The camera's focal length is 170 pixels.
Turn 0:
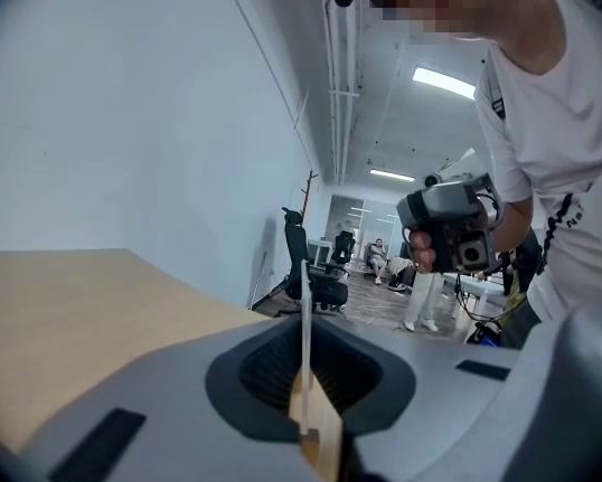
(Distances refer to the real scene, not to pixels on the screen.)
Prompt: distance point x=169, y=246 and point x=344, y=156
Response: Somewhere around 3.63 meters.

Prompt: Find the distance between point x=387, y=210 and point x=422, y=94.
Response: Looks like 3.04 meters.

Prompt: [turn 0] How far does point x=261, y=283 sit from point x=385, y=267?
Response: Just about 3.93 meters.

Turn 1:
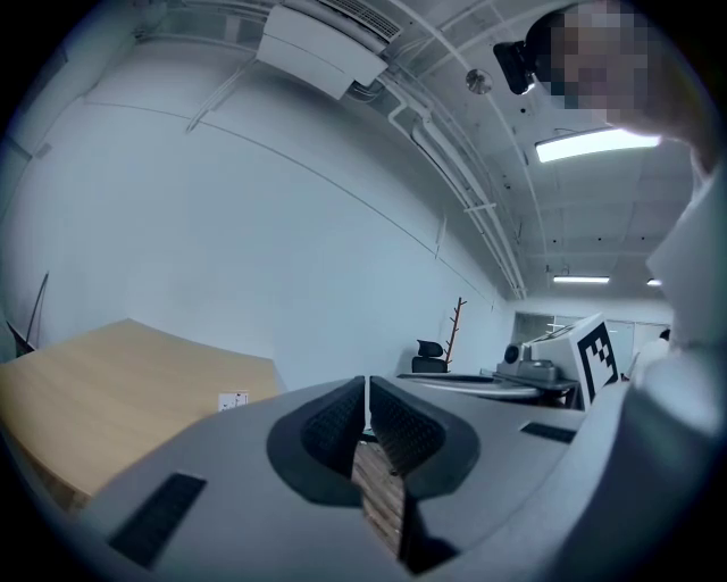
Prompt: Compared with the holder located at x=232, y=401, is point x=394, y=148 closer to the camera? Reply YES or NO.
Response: NO

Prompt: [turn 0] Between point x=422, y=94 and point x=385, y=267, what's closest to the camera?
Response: That's point x=422, y=94.

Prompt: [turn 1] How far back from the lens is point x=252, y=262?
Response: Maybe 0.95 meters.

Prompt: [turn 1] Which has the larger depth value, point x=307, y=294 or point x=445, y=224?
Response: Farther: point x=445, y=224

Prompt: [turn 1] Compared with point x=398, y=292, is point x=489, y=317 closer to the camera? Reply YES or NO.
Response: NO

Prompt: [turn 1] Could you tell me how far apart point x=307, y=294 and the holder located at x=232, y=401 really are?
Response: Roughly 0.81 meters.

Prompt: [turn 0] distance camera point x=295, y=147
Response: 1.93 meters from the camera.

